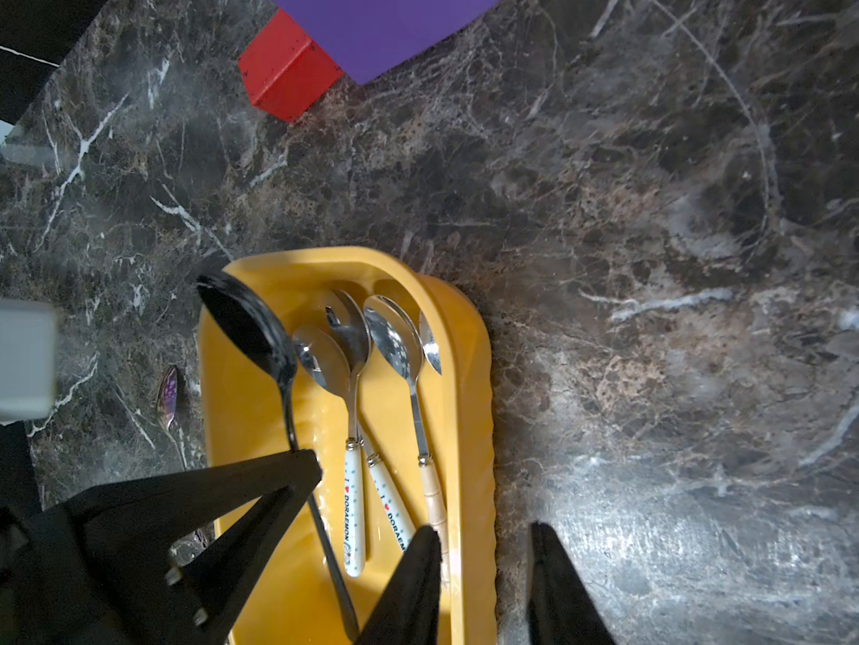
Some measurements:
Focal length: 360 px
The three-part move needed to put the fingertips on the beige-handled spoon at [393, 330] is 5 cm to the left, 0 cm up and 11 cm forward.
